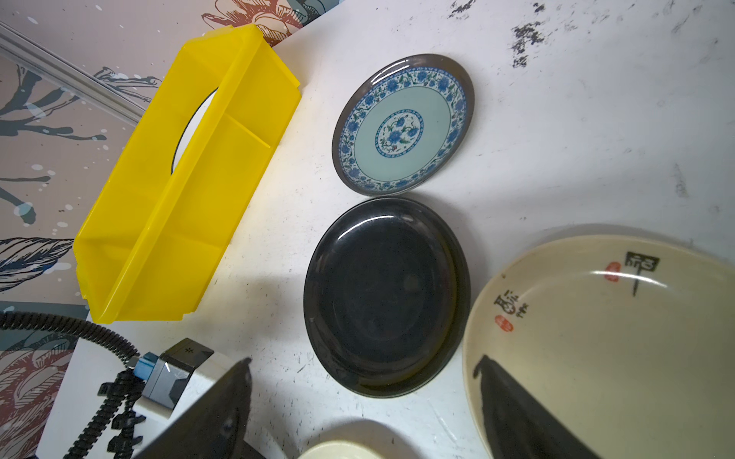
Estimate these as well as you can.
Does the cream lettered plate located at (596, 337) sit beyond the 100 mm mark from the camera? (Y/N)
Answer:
Y
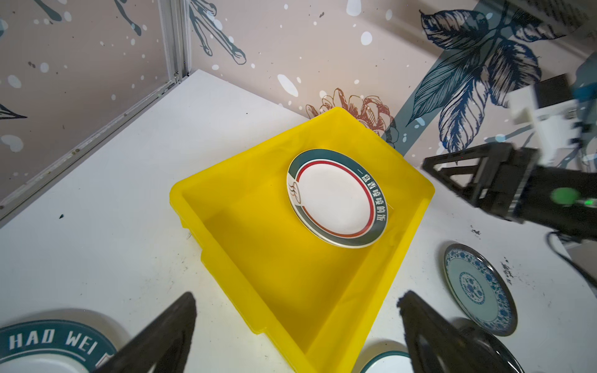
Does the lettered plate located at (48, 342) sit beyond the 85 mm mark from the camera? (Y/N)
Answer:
Y
